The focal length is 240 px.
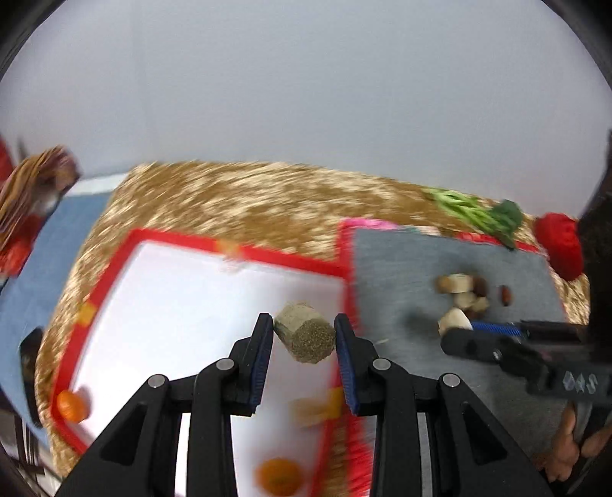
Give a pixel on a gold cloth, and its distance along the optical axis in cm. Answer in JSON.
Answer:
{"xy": [237, 199], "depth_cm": 31.1}

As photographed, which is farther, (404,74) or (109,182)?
(109,182)

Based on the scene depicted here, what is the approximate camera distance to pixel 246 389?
0.07 metres

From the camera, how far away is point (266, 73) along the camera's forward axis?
0.827 ft

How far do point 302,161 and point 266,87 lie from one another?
137 millimetres

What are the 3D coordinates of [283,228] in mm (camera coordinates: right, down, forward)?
(-24, -35, 285)

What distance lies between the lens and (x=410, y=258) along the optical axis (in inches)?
10.41

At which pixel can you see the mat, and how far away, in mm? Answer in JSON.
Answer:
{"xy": [421, 268], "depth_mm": 258}

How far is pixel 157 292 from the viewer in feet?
0.72

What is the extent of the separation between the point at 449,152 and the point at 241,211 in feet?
1.15

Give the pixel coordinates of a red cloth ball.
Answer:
(560, 245)

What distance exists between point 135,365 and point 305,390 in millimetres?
166

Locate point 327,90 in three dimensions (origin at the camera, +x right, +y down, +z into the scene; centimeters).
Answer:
(3.5, -23.6, 27.0)

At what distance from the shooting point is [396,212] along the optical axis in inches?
12.50

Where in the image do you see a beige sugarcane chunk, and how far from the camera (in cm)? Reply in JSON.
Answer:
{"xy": [305, 332], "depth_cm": 11.3}

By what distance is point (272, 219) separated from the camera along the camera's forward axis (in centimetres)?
29.2

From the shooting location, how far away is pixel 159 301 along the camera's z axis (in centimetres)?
21.4

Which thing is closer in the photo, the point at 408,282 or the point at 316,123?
the point at 408,282

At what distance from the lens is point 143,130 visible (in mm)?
310

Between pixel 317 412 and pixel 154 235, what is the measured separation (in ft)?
0.87

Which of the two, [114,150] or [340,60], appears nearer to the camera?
[340,60]
